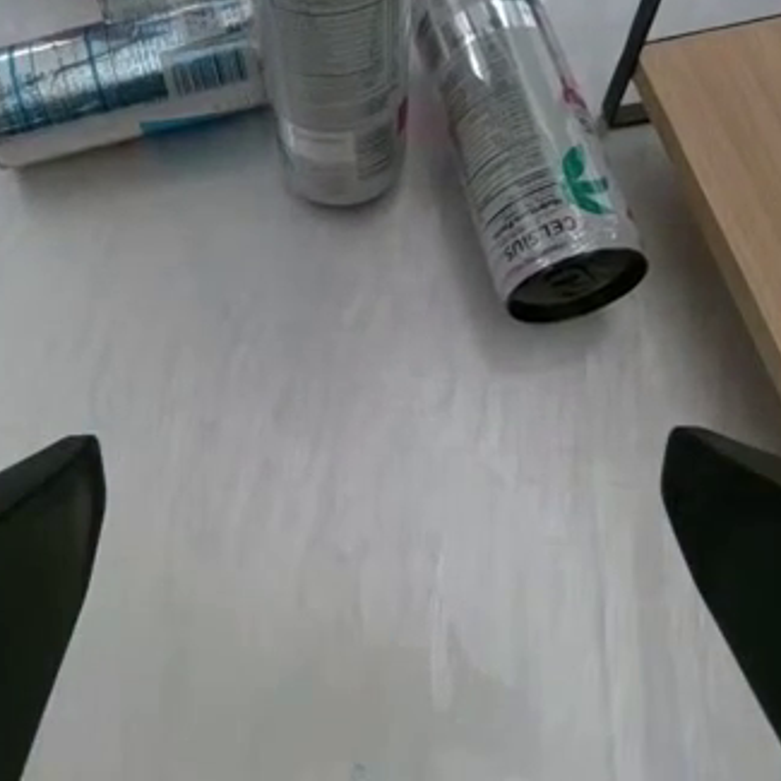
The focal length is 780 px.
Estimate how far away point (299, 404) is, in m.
0.323
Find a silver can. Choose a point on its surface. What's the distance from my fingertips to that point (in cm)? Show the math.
Where the fingertips would meet: pixel (383, 482), depth ≈ 10.9 cm
Silver can: pixel (75, 92), depth ≈ 34.1 cm
Forward = object depth - fingertip depth = 34.1 - 10.9 = 23.2 cm
Right of the fingertips ≈ -11.2 cm
Down from the fingertips ≈ -13.1 cm
Straight-line distance = √(forward² + right² + down²) = √(23.2² + (-11.2)² + (-13.1)²) = 28.9 cm
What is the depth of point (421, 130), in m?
0.371
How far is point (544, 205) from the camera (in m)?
0.286
